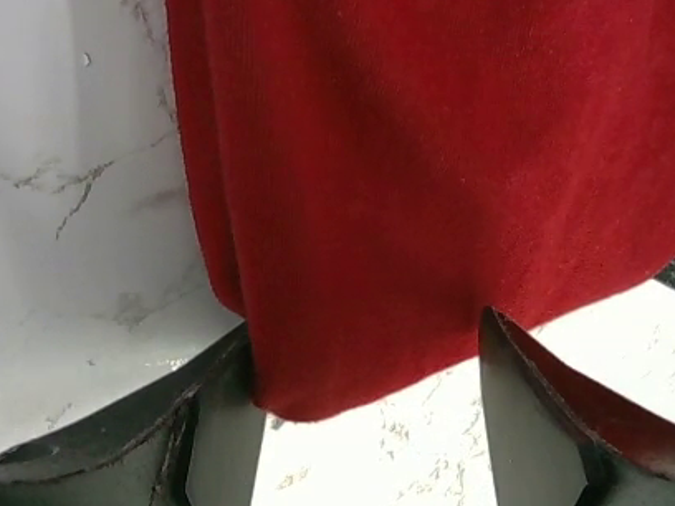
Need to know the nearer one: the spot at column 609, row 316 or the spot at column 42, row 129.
Pretty sure it's the spot at column 42, row 129.
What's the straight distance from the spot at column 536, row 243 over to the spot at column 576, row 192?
My estimate is 0.019 m.
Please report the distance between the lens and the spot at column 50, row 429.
It's roughly 0.137 m from the lens.
